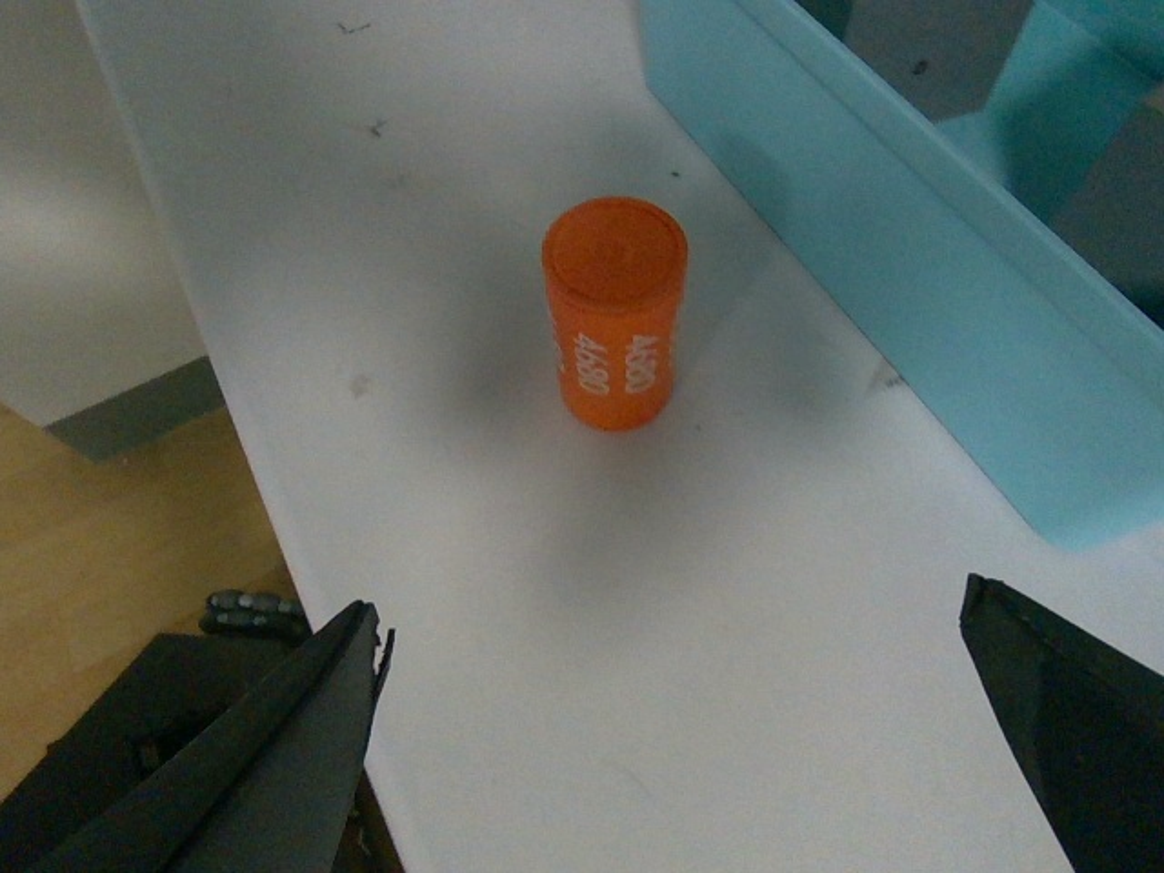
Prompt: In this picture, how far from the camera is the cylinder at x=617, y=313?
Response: 8.5 inches

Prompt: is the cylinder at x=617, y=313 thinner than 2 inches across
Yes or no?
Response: yes

